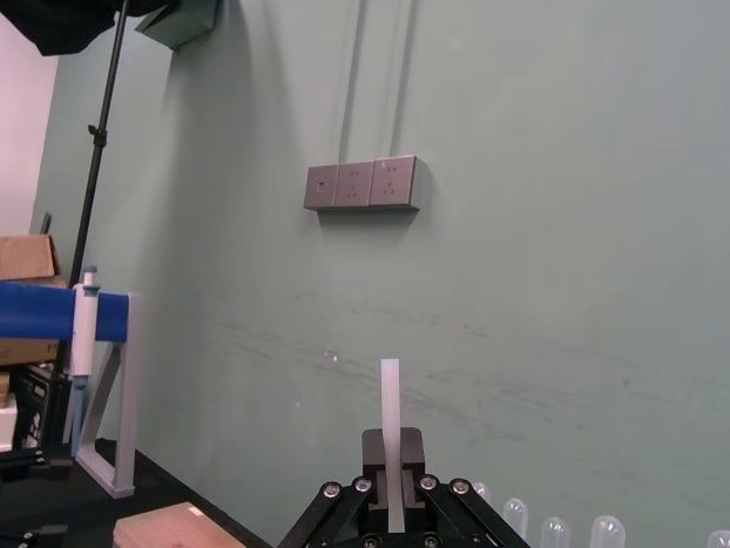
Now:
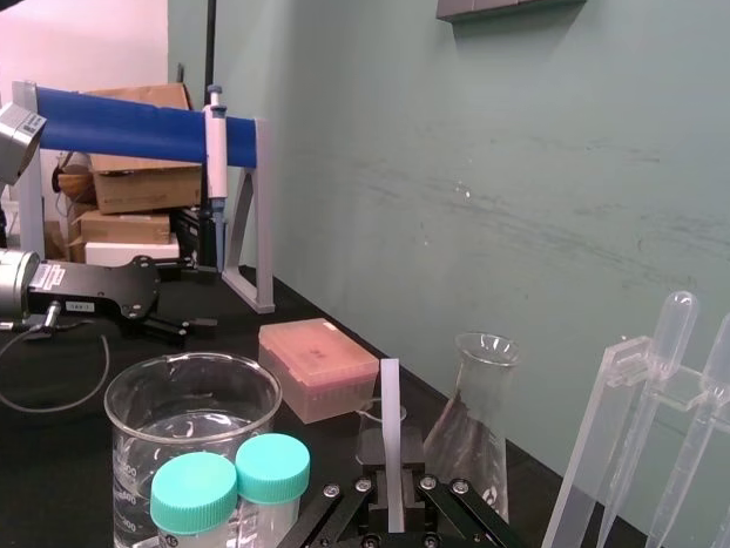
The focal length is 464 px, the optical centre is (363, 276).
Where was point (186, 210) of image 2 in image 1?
[32, 367]
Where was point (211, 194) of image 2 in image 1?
[73, 371]
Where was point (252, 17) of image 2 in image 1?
[133, 181]
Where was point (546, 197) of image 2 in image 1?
[401, 363]
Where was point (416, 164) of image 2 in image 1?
[287, 329]
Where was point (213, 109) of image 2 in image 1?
[85, 288]
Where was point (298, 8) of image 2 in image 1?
[179, 181]
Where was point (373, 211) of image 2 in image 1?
[246, 372]
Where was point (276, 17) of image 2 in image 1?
[157, 185]
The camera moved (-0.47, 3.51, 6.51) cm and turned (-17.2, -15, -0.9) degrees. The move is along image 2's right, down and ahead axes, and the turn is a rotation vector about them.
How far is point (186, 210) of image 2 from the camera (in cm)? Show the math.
Match in image 1: (32, 367)
Lens distortion: small
Without the rotation = (32, 367) rotated by (17.2, 15, 0.9) degrees = (192, 219)
Shift in y = 219 − 210 = 9 px, too small to triangulate
Estimated depth ≈ 187.1 cm
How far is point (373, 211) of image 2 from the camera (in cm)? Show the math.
Match in image 1: (246, 372)
Lens distortion: small
Without the rotation = (246, 372) rotated by (17.2, 15, 0.9) degrees = (371, 229)
Shift in y = 229 − 211 = 18 px
Pixels from centre = 229 − 276 = -47 px
Depth = (focal length × move down − pixels from centre × move ahead) ÷ shift = (464 × 3.51 − (-47) × 6.51) ÷ 18 = (1628.64 − (-305.97)) ÷ 18 = 1934.61 ÷ 18 = 107.5 cm
